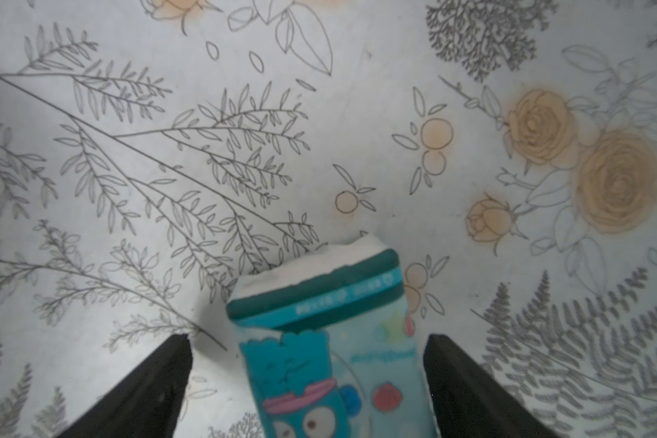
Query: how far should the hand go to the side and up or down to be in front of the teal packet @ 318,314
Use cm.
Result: right by 0.2 cm and up by 2.4 cm
